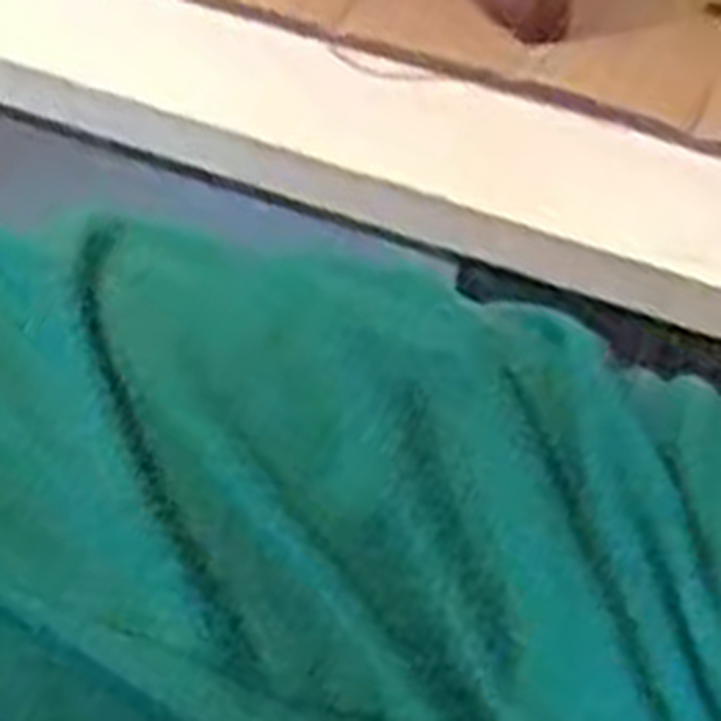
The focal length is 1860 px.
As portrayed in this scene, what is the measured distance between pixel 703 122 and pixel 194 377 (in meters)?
0.217

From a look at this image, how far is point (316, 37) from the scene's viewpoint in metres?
0.506

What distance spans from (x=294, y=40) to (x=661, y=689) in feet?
0.889

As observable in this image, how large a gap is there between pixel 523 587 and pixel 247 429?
0.051 metres

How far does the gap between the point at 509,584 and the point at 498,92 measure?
0.220 m

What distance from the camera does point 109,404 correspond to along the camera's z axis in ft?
0.968

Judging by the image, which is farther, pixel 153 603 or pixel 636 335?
pixel 636 335

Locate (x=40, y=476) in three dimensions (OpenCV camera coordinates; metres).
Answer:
(-0.051, 0.018, 0.293)

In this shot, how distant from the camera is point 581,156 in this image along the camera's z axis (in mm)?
486

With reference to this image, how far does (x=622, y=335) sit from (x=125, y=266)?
0.597ft

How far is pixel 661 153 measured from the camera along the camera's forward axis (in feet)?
1.577

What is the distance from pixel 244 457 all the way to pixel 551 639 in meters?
0.056

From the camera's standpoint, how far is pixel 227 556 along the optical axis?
0.296m

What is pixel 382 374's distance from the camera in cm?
30.6

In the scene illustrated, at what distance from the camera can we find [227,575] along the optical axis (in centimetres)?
29.6

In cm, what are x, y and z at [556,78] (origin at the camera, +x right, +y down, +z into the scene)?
(5.1, -7.3, 49.1)

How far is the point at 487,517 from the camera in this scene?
299mm

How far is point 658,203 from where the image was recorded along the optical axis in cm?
48.0

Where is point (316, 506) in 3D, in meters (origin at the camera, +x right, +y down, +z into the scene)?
(-0.007, 0.023, 0.298)
